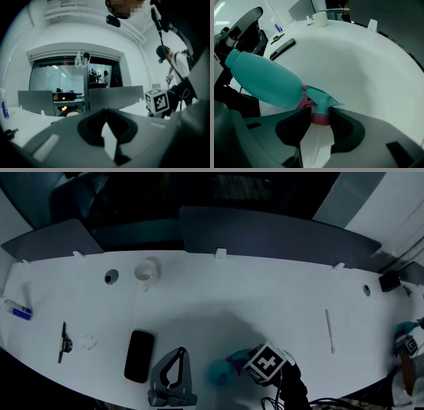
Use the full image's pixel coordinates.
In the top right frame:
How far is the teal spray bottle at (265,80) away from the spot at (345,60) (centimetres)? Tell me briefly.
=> 17.3 cm or so.
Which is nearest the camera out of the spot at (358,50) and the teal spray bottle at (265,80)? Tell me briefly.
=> The nearer one is the teal spray bottle at (265,80).
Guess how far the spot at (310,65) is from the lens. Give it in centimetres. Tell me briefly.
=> The depth is 16.5 cm.
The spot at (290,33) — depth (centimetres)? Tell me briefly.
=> Somewhere near 38.1 cm.
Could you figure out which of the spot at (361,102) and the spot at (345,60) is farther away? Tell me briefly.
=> The spot at (345,60), by depth.
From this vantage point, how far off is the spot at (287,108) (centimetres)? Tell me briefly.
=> It's roughly 14.0 cm from the lens.
